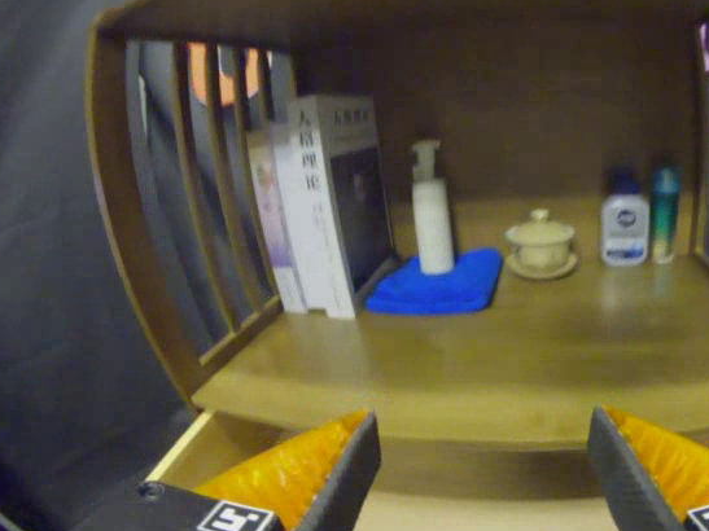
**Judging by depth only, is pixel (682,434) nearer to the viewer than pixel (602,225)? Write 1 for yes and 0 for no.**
1

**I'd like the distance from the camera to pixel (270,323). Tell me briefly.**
Roughly 0.492 metres.

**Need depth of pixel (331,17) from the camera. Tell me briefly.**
I'd say 0.375 metres.

